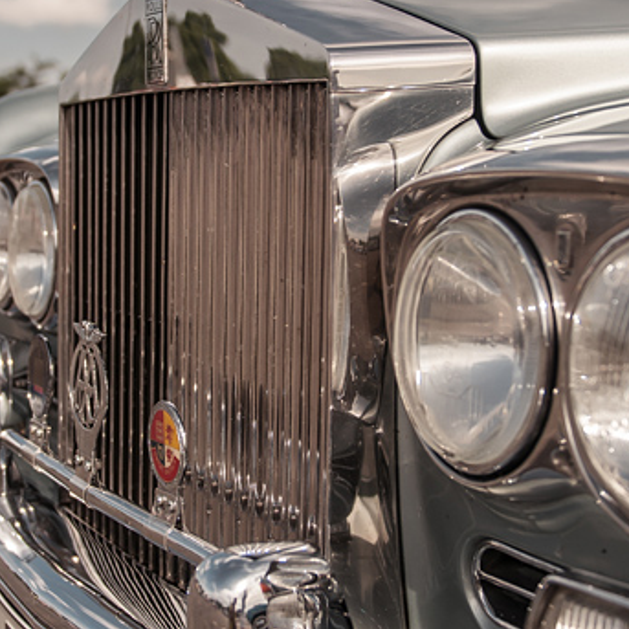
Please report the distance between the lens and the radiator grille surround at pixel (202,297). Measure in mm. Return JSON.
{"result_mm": 1289}
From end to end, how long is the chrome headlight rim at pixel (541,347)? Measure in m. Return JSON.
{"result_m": 0.170}
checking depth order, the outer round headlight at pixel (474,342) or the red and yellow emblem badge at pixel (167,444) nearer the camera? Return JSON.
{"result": "outer round headlight"}
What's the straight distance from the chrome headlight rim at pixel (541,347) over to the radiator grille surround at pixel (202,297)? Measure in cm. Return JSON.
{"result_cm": 38.6}
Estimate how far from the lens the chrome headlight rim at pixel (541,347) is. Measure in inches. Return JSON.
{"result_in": 38.0}
